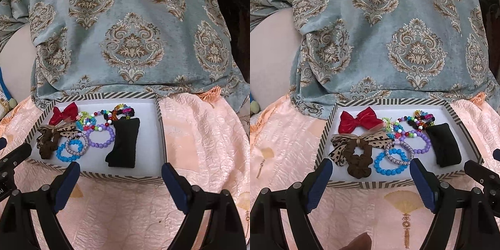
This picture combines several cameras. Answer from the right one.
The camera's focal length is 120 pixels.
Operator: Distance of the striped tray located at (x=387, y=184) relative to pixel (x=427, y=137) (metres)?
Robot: 0.150 m.
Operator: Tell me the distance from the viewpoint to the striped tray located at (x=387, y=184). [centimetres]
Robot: 17.6 cm.
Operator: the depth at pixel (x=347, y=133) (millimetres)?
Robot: 282 mm.
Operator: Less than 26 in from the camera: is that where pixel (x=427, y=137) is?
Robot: Yes.
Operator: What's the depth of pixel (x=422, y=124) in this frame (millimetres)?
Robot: 289 mm.
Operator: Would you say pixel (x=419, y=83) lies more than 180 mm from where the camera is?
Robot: Yes.
